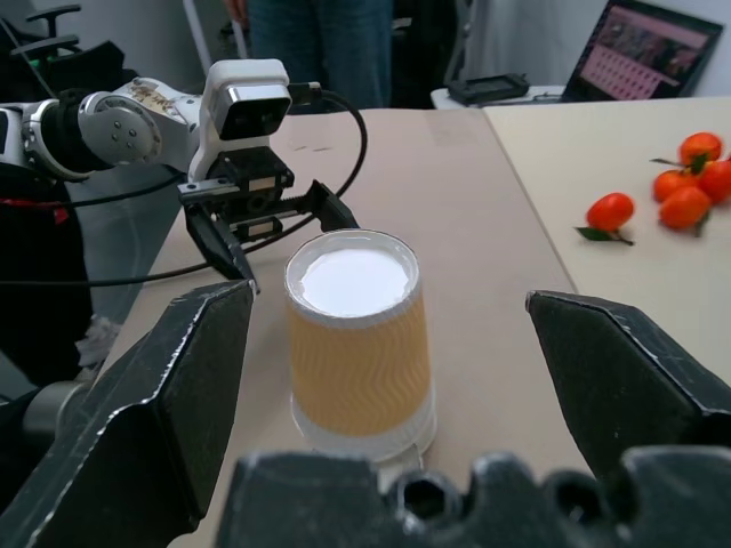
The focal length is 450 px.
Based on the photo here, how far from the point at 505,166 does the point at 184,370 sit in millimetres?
575

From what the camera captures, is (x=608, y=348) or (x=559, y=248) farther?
(x=559, y=248)

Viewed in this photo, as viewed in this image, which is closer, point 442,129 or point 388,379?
point 388,379

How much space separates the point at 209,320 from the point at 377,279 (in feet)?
0.475

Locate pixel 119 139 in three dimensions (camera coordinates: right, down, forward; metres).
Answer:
(-0.189, -0.106, 0.358)

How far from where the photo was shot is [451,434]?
298 millimetres

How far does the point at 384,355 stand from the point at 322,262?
5.6cm

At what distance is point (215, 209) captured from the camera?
0.983ft

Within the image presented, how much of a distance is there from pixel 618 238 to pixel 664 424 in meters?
0.445

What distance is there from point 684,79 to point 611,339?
3.317 feet

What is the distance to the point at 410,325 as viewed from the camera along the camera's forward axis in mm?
213

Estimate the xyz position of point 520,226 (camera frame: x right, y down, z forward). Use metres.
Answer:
(0.173, -0.050, 0.479)

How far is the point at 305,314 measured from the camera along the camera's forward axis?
20.4 centimetres

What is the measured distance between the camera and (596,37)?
40.59 inches

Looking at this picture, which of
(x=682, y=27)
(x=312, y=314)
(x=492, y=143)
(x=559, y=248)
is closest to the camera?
(x=312, y=314)

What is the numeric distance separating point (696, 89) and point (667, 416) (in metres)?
1.015

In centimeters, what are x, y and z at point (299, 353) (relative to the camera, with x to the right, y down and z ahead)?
(-2.8, 3.9, 22.1)

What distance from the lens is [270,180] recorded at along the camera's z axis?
0.310 meters

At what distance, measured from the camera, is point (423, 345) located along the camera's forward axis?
23.1 centimetres

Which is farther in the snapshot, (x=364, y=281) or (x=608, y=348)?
(x=364, y=281)

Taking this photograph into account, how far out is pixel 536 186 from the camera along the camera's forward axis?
20.25 inches

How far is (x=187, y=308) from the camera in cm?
7.6

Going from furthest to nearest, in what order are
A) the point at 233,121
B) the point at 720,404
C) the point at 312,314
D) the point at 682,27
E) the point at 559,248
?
the point at 682,27 → the point at 559,248 → the point at 233,121 → the point at 312,314 → the point at 720,404
